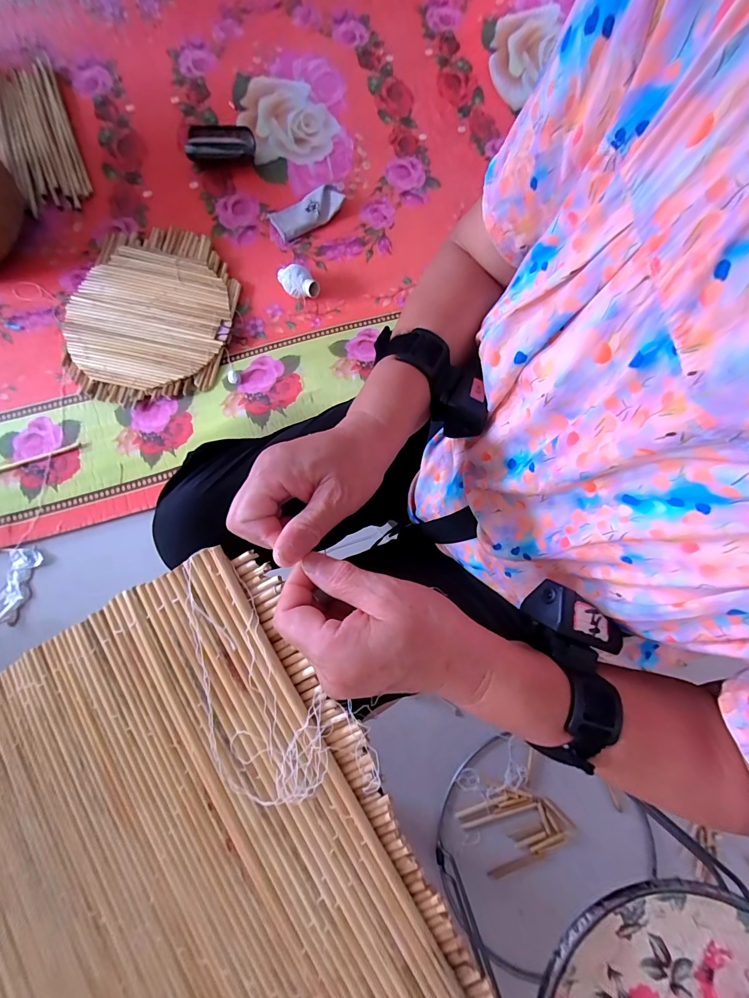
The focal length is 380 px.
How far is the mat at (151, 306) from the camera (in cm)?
79.7
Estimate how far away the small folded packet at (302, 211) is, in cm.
86.7
